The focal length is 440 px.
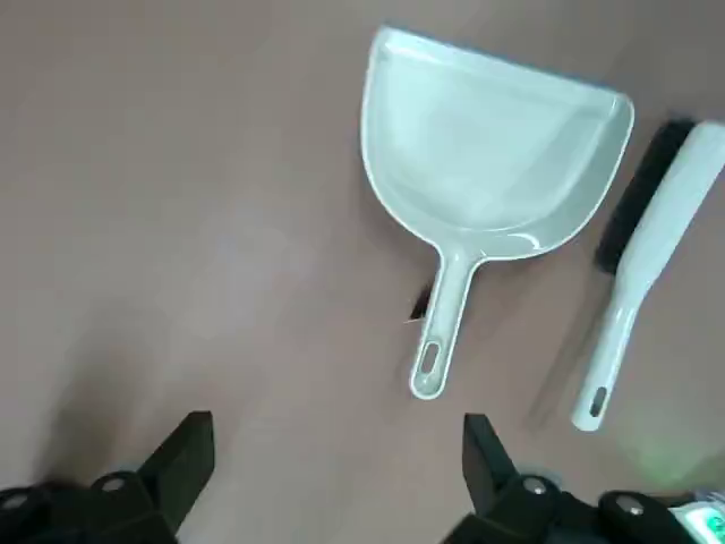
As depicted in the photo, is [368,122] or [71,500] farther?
[368,122]

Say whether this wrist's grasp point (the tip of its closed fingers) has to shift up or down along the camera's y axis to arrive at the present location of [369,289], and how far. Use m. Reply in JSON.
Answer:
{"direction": "up", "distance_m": 0.039}

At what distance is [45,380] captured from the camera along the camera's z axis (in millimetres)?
489

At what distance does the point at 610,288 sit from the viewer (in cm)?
43.8

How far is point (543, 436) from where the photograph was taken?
488 mm

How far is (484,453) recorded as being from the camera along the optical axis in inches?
4.42

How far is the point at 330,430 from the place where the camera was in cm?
49.4

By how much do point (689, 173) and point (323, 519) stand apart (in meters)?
0.52

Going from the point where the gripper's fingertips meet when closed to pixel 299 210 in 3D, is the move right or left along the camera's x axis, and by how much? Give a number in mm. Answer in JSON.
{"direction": "left", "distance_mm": 54}

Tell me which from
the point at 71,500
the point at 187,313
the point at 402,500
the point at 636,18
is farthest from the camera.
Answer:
the point at 402,500

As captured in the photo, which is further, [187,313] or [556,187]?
[187,313]

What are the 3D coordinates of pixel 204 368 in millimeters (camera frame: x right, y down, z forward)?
(-174, 99, 478)

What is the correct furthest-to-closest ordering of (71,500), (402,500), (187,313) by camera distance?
(402,500) → (187,313) → (71,500)

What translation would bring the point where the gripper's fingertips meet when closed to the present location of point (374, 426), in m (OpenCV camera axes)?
(0.019, 0.115, 0.336)

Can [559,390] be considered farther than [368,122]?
Yes

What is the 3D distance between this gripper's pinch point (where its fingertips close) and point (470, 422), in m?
0.04

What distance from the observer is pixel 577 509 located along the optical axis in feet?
0.32

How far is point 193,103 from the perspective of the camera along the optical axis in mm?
399

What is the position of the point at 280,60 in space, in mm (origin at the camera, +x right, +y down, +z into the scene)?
(-74, -193, 387)

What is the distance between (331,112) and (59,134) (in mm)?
259

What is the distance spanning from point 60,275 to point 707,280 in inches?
25.78

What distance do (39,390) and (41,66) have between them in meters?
0.34

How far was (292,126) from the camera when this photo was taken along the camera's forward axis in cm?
40.3

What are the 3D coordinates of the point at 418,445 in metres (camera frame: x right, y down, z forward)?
(0.061, 0.190, 0.497)

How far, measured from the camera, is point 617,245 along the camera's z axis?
0.42 metres

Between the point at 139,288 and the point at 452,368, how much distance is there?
1.108ft

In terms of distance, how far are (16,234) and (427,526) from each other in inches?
21.97
